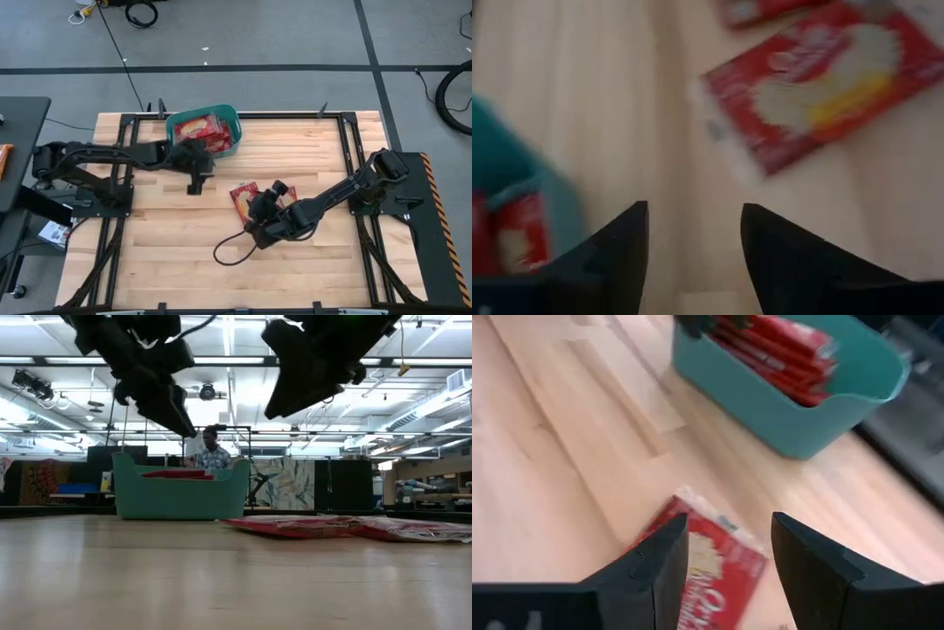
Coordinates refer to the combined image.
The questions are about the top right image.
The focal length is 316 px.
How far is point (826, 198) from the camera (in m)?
0.220
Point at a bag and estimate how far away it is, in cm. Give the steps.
Position in the image: (825, 83)
Opposite edges: (731, 129), (916, 24)
Size in pixels = √((916 − 731)² + (129 − 24)²) = 213 px
Physical size ≈ 16.5 cm
Distance = focal length × physical size ÷ size in pixels = 316 × 16.5 ÷ 213 = 24.5 cm
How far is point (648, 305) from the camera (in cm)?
22.3
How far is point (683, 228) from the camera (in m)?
0.237
